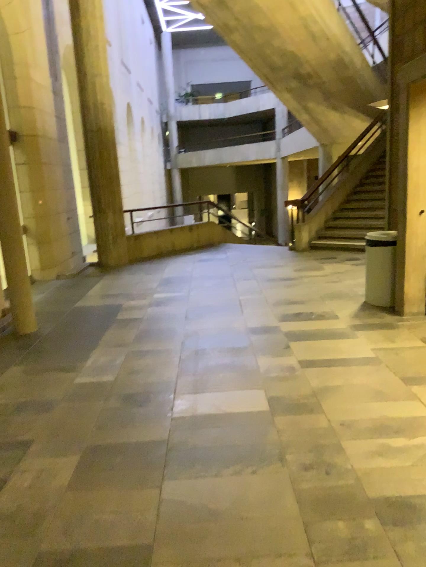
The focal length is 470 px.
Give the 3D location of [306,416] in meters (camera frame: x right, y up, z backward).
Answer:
(0.55, -0.81, -2.74)

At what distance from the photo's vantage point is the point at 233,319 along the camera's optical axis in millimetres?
4641

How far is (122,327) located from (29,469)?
7.32ft

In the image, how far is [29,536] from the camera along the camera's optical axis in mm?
1914

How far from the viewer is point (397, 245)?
14.9ft

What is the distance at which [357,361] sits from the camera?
3.49m

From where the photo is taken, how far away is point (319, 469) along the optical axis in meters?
2.24

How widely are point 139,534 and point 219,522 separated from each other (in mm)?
324

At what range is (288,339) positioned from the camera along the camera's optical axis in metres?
4.03

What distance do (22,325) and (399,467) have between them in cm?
362

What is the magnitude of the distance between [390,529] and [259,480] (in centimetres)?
59

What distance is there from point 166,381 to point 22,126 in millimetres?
3205

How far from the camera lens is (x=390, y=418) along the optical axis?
2.66 metres

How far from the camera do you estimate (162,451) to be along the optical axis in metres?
2.46

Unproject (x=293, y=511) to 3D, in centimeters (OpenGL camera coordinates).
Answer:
(34, -98, -197)

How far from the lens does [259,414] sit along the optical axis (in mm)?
2805

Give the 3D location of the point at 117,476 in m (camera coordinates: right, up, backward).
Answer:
(-0.46, -0.96, -2.28)

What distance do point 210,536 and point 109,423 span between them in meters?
1.12
